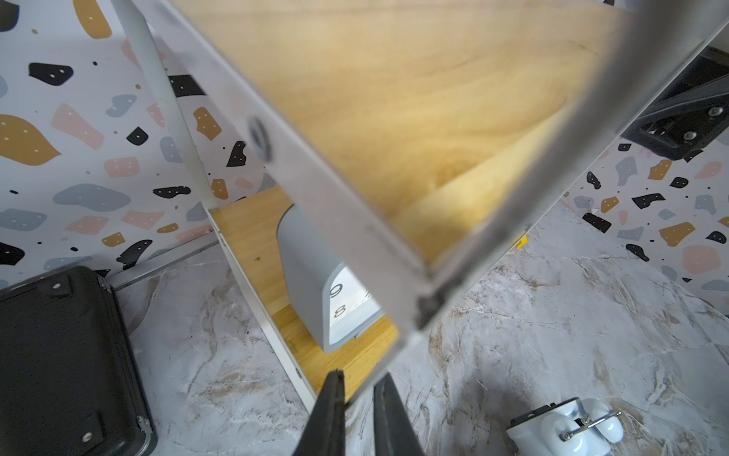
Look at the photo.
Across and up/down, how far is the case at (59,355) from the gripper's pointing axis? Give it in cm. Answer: Aligning the claw with the case at (59,355) in the gripper frame takes 28.1 cm to the left and 11.1 cm down.
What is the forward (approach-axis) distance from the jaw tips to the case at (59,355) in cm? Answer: 10.3 cm forward.
